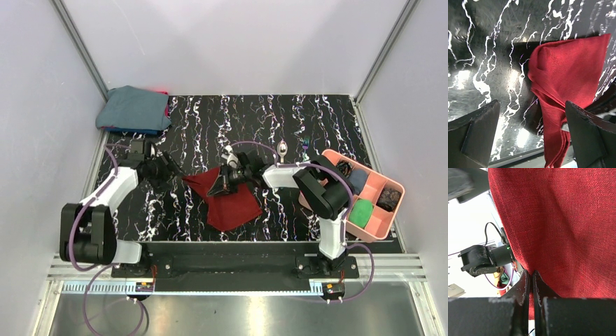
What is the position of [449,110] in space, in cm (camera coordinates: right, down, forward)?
(-10.9, 3.6, 18.2)

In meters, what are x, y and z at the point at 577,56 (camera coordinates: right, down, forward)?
(0.088, -0.052, 0.260)

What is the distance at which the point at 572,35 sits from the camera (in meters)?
0.235

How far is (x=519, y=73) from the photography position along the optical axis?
0.215 m

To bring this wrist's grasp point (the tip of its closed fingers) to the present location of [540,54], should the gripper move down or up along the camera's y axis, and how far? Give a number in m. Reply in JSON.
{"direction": "up", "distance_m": 0.066}

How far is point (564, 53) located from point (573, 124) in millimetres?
151

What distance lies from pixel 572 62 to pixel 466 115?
8.44 inches

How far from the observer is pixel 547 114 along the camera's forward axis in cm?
23.9

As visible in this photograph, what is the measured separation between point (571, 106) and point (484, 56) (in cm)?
12.1

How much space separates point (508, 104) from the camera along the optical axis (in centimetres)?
23.4

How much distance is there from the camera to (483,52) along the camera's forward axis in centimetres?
17.0

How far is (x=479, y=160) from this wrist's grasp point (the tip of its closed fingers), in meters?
0.074

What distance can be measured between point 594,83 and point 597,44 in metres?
0.099

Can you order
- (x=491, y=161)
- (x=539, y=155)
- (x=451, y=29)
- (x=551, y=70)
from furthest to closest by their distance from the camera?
1. (x=539, y=155)
2. (x=491, y=161)
3. (x=551, y=70)
4. (x=451, y=29)

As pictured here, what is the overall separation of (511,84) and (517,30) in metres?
0.082

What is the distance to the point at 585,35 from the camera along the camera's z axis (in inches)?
10.06

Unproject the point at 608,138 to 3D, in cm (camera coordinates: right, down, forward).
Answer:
(3.5, 2.5, 6.1)

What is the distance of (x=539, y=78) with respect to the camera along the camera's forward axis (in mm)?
202

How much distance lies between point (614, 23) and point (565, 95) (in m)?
0.186

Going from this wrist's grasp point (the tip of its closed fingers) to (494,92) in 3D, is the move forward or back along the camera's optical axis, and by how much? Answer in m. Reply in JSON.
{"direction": "forward", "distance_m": 0.057}

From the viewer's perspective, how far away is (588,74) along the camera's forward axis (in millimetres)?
305

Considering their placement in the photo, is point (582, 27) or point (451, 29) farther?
point (582, 27)

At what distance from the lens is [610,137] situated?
0.196 feet

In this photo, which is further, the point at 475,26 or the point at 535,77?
the point at 535,77

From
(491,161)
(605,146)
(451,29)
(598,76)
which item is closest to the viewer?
(605,146)

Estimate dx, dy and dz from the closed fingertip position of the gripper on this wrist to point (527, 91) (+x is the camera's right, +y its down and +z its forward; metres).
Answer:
(-0.010, -0.007, 0.095)

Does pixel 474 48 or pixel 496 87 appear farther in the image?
pixel 496 87
